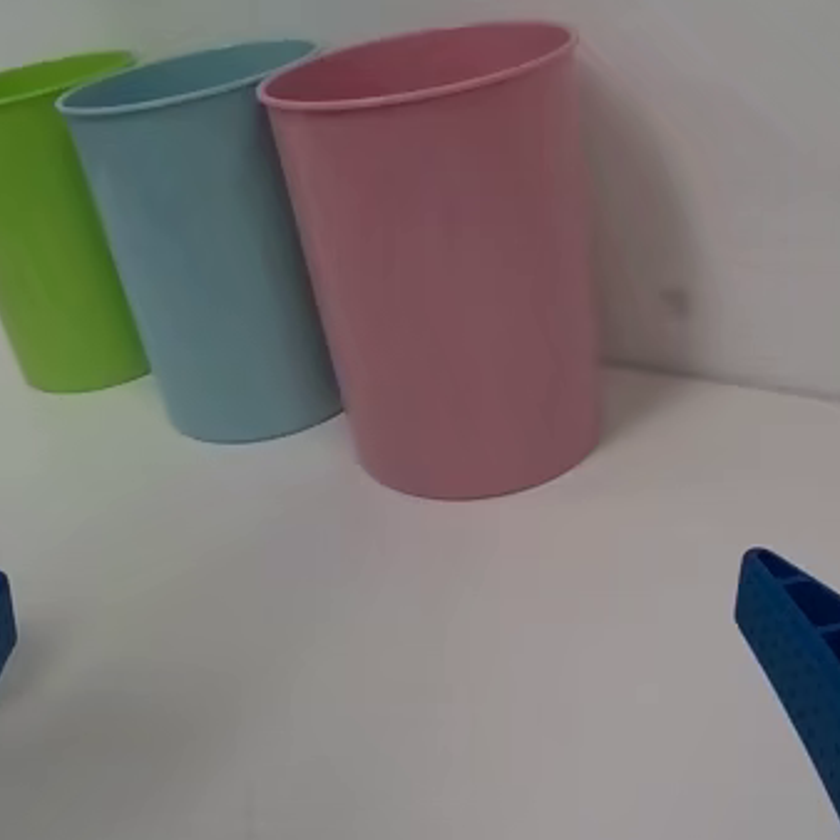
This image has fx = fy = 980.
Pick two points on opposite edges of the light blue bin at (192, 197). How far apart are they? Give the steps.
True size: about 26.3 cm
Edges: (185, 54), (213, 441)
Size in pixels = sqrt((213 - 185)^2 + (441 - 54)^2) = 388 px
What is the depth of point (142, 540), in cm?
54.5
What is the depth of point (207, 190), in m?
0.547
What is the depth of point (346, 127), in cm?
44.4
